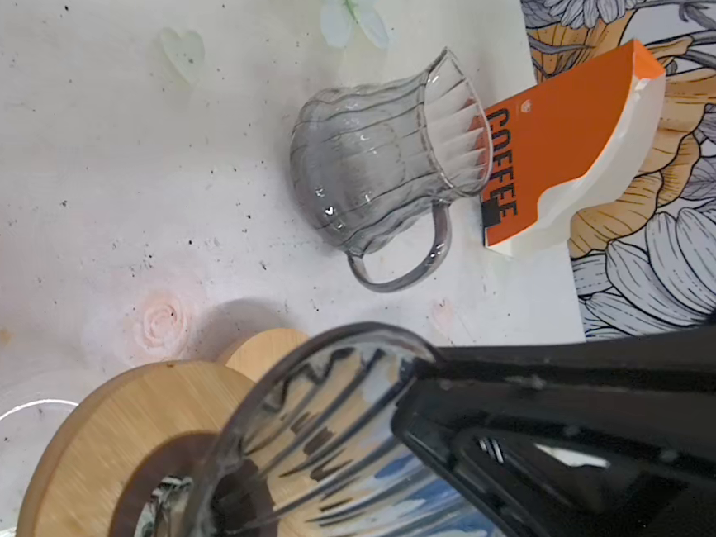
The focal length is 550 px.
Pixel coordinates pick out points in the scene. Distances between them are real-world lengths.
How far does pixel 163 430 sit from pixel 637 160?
0.512 metres

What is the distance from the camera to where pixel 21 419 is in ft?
0.713

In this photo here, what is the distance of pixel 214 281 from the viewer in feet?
1.057

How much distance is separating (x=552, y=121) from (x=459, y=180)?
0.235 metres

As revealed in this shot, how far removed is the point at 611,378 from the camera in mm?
144

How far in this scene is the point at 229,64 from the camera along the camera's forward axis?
36.1 centimetres

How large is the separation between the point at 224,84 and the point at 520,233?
12.49 inches

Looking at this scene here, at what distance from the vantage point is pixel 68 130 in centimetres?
26.0

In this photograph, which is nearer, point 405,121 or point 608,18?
point 405,121

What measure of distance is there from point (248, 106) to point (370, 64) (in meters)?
0.152

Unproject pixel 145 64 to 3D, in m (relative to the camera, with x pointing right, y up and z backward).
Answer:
(-0.120, 0.111, -0.306)

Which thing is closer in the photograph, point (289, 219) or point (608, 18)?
point (289, 219)

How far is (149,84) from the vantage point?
1.005 feet

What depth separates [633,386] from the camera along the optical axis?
0.472ft

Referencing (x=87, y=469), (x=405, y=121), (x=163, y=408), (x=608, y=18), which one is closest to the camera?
(x=87, y=469)

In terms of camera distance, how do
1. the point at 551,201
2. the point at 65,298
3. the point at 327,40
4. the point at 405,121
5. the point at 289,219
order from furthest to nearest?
the point at 551,201
the point at 327,40
the point at 289,219
the point at 405,121
the point at 65,298

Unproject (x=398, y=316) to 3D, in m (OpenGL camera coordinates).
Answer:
(0.025, -0.035, -0.468)

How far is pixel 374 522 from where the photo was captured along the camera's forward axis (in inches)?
6.37

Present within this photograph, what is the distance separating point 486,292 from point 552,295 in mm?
140

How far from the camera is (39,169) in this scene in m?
0.244

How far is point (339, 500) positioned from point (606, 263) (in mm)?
708

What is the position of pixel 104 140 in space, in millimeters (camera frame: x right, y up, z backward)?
(-133, 65, -276)
